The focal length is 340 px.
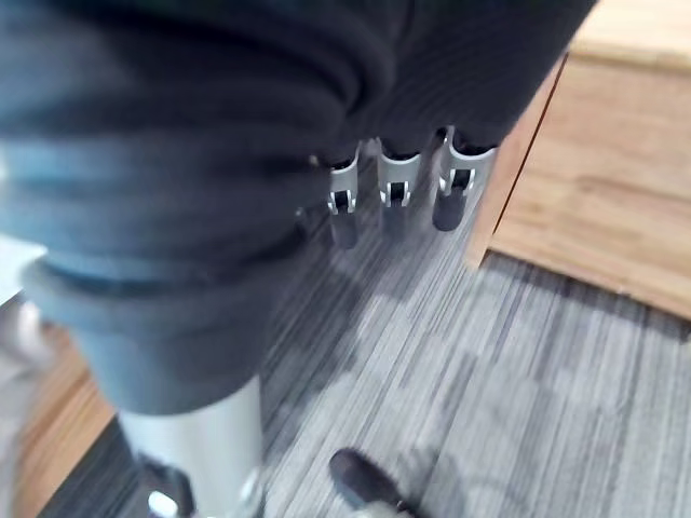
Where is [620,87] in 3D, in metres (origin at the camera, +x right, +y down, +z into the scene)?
(0.295, -0.190, 0.343)

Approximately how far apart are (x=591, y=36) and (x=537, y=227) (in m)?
0.320

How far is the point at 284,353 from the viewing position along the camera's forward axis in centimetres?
66.5

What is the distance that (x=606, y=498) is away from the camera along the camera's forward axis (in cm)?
51.4

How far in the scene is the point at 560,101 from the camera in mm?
385

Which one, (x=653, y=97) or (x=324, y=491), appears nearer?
(x=653, y=97)

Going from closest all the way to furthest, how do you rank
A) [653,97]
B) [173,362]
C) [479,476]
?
[173,362]
[653,97]
[479,476]

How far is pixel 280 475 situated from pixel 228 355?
22.98 inches

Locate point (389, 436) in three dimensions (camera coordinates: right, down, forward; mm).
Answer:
(101, 271, 575)

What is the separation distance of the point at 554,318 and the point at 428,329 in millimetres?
228

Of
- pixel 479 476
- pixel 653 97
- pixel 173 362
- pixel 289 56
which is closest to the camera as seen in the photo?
pixel 289 56

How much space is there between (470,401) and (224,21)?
654mm

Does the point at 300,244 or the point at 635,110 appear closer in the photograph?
the point at 300,244

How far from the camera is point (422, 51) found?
6.3 cm

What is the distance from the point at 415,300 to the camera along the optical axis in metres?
0.694

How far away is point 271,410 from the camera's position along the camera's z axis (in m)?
0.615

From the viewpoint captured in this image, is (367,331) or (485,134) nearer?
(485,134)

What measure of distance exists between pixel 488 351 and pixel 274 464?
0.428m

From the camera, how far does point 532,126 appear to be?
0.423 m

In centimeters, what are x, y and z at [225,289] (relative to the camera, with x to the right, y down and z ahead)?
(-2.0, 0.3, 6.5)

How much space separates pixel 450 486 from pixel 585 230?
1.482 feet

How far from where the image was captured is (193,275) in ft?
0.203

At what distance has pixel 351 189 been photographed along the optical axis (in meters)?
0.149
